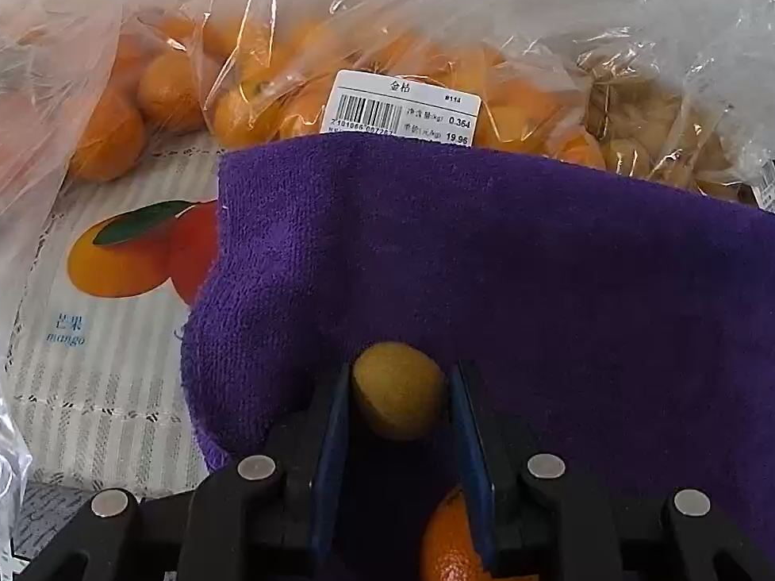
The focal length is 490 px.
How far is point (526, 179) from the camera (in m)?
0.152
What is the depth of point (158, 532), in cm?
6.2
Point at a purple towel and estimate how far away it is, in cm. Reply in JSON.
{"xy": [605, 271], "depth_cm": 16.0}
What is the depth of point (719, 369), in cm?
14.8
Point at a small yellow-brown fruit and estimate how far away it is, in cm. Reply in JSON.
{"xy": [398, 389], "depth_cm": 11.0}
